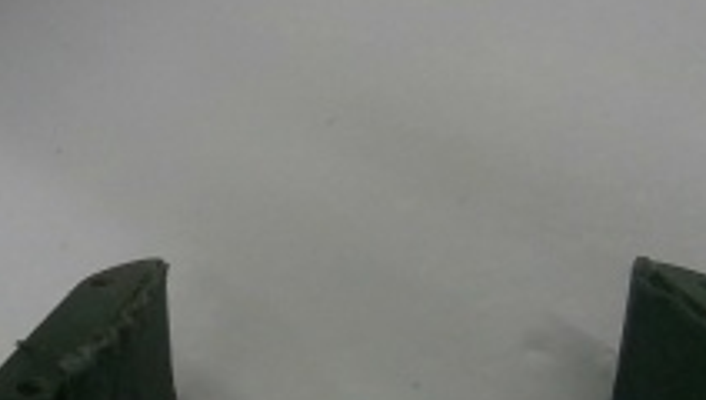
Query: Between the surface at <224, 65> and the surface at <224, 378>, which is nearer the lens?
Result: the surface at <224, 378>
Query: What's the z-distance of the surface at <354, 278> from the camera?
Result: roughly 4.5 inches
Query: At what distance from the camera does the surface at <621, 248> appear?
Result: roughly 4.7 inches
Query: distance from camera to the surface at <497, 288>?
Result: roughly 4.5 inches
